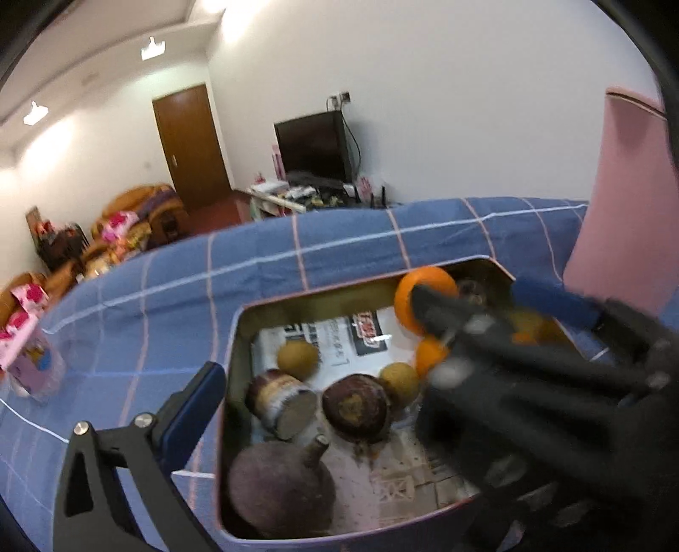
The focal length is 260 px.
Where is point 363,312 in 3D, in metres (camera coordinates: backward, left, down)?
(-0.203, -0.025, 0.017)

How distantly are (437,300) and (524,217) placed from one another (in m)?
0.223

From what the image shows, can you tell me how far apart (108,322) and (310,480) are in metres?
0.300

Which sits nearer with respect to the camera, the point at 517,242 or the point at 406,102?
the point at 517,242

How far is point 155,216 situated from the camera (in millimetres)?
2464

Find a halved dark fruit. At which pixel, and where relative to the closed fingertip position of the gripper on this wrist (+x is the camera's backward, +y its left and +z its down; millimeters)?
(355, 407), offset (4, -13, 27)

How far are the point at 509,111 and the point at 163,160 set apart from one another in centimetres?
421.8

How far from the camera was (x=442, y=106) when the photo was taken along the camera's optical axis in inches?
32.74

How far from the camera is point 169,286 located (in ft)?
0.748

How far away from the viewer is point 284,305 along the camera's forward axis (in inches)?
7.25

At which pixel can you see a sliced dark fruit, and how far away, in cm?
(281, 410), 12.5 cm

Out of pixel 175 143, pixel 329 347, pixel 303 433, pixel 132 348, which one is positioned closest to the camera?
pixel 303 433

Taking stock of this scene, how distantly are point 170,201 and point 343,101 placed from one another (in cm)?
252.0

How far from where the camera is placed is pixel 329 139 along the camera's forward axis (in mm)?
1319

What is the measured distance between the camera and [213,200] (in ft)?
12.461

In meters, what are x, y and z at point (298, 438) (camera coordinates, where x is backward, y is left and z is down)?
(-0.139, 0.020, 0.090)

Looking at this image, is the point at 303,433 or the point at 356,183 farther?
the point at 356,183

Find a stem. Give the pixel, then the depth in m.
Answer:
[316, 450], 0.089 m

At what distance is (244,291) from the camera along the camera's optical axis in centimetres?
22.0

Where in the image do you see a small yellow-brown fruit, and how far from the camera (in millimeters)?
[298,357], 162 millimeters

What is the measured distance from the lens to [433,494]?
98mm

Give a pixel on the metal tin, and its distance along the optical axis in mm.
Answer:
[237, 339], 162 mm
